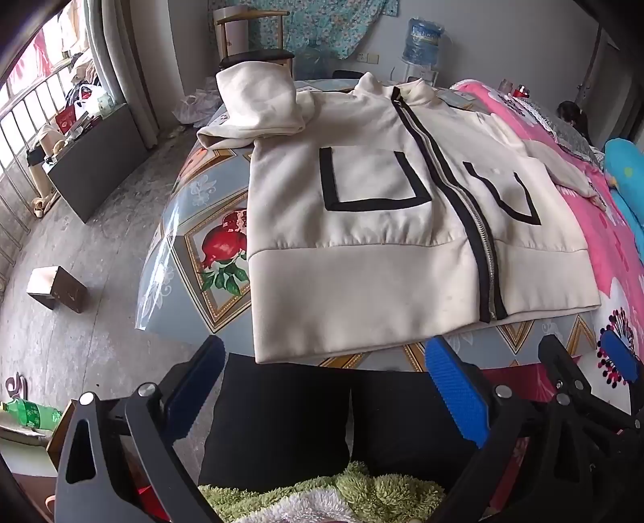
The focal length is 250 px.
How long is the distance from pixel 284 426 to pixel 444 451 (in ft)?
0.568

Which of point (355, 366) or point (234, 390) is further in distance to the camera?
point (234, 390)

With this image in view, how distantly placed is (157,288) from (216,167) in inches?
7.21

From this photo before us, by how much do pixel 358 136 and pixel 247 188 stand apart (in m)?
0.181

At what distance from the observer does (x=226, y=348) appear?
189 mm

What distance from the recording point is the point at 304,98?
0.381 meters

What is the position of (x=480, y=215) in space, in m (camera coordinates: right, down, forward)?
(0.176, -0.061, 0.230)

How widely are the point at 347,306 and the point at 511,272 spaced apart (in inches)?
7.66

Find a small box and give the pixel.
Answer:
[56,287]

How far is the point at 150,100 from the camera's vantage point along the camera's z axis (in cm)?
106.7

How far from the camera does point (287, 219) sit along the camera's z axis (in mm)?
239

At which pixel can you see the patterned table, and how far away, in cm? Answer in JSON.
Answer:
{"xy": [209, 257], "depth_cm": 22.4}

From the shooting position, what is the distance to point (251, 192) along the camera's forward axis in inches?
10.24

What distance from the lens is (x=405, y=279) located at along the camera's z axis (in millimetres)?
206

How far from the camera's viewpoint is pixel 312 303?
196 millimetres

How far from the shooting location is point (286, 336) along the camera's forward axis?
0.599ft

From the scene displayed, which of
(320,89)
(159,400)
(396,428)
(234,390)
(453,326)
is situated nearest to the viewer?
(159,400)

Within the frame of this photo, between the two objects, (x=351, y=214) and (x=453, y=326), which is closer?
(x=453, y=326)

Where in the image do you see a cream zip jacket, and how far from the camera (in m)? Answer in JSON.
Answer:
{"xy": [362, 241], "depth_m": 0.222}

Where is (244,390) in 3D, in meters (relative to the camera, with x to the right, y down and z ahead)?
(-0.086, 0.132, 0.242)
